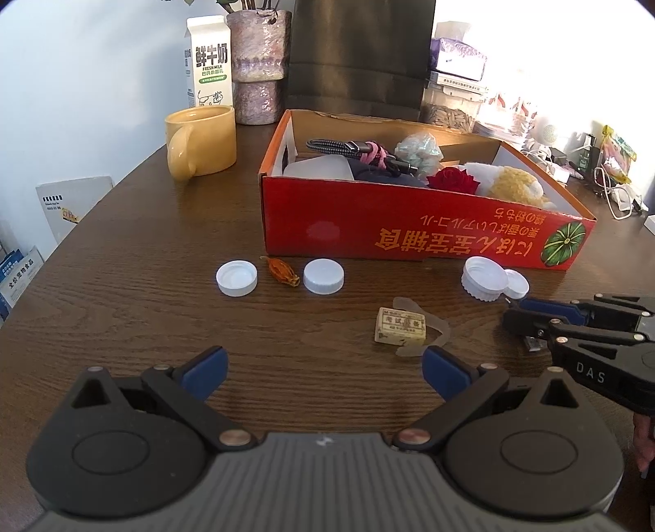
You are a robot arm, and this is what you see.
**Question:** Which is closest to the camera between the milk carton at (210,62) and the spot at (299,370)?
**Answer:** The spot at (299,370)

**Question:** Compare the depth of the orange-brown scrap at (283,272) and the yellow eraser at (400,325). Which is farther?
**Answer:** The orange-brown scrap

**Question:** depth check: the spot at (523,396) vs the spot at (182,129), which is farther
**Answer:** The spot at (182,129)

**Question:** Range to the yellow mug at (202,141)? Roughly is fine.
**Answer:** 33 cm

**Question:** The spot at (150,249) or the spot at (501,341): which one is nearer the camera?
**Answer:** The spot at (501,341)

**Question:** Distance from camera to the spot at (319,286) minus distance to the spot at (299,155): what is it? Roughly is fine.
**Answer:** -19 cm

